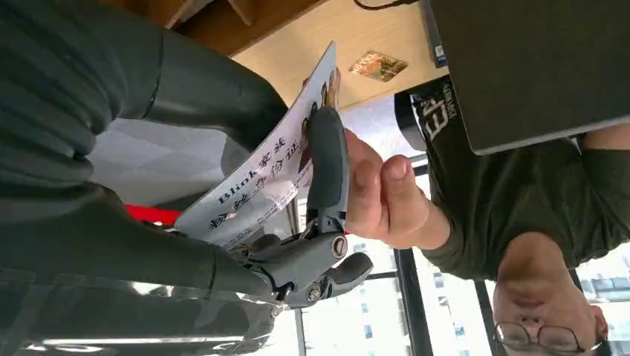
The depth of the surface at (556, 114) is 0.18 m.
The distance from the camera to the surface at (170, 190) comes out to 3.05 m.
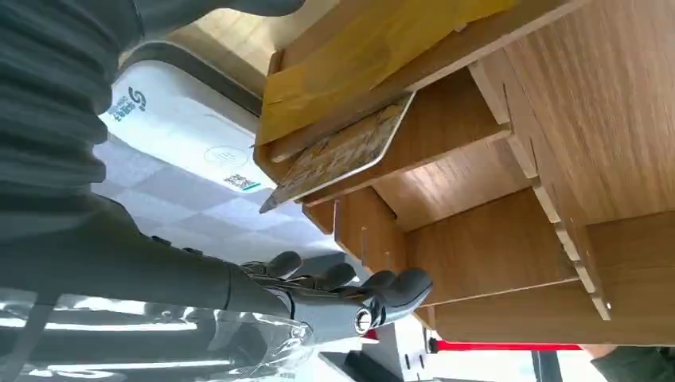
The depth of the wooden organizer at (557, 143) is 0.16 m.
The distance from the camera to the surface at (417, 61) comes out to 0.11 m.
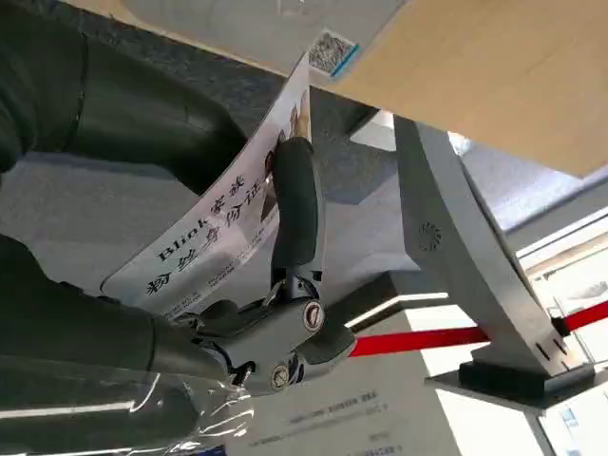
The depth of the surface at (379, 304) is 3.02 m.
The distance from the camera to the surface at (529, 30) comes out to 0.29 m.
